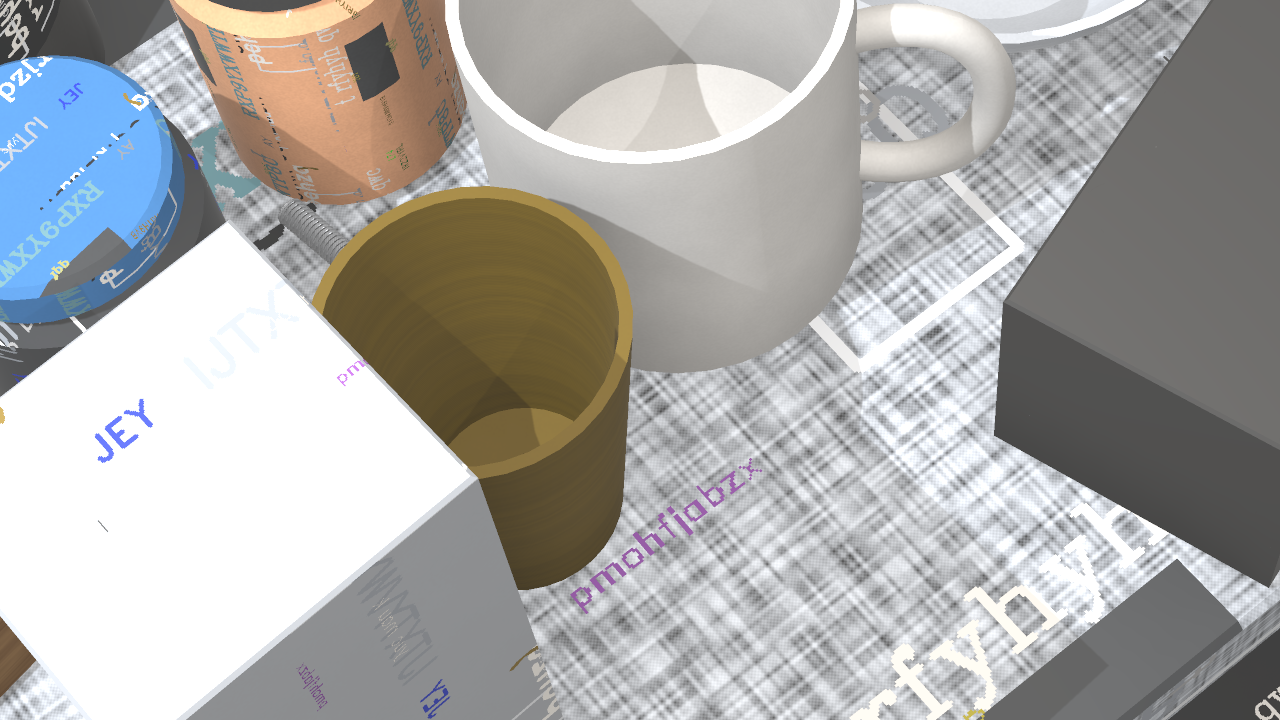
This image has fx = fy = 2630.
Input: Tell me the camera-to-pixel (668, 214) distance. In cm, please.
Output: 58.3 centimetres.
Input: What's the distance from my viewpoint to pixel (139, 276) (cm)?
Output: 58.1 centimetres.
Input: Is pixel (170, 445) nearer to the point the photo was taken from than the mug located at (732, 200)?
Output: Yes.
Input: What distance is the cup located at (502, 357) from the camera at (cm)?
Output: 63.0 centimetres.
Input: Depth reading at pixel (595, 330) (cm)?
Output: 59.7 centimetres.
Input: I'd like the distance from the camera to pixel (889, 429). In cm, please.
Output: 64.1 centimetres.
